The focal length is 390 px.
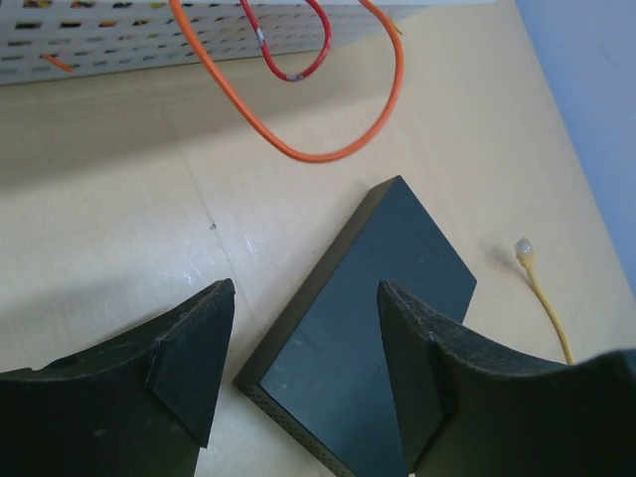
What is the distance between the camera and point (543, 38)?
0.570 metres

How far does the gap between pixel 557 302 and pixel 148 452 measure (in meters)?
0.441

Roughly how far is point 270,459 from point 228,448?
2.3 cm

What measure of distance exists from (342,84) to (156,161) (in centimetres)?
15.1

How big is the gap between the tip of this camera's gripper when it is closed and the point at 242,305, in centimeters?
5.1

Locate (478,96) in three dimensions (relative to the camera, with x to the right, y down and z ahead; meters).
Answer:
(0.167, -0.156, 0.408)

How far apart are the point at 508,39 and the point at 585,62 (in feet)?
0.442

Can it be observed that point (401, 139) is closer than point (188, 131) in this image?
No

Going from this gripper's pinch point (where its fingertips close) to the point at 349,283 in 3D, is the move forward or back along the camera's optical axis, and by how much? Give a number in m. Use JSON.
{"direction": "forward", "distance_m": 0.050}

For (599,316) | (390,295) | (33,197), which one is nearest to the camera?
(390,295)

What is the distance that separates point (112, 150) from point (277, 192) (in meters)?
0.083

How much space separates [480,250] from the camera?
13.23 inches

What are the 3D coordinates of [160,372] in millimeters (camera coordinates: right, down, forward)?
(-33, 26, 80)

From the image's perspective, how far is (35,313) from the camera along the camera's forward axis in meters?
0.137

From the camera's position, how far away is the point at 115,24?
0.116 m

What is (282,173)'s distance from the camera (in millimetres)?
221

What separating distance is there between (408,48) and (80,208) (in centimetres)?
30.1

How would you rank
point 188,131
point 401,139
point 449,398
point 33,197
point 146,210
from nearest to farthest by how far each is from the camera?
1. point 449,398
2. point 33,197
3. point 146,210
4. point 188,131
5. point 401,139

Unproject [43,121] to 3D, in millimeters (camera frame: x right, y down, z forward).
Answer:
(-110, -48, 152)

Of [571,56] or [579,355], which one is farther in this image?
[571,56]

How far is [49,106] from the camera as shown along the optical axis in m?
0.155

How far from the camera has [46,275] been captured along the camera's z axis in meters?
0.141

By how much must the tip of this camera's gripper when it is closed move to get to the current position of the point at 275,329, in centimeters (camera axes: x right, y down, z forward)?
(-1.6, 2.5, 3.8)

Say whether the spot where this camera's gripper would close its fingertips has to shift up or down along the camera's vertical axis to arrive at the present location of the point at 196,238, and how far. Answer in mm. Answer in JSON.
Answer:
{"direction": "up", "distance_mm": 19}

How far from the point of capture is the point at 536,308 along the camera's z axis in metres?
0.375

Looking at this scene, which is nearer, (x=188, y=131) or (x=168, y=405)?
(x=168, y=405)

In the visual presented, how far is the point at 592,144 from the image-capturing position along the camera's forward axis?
1.860 feet
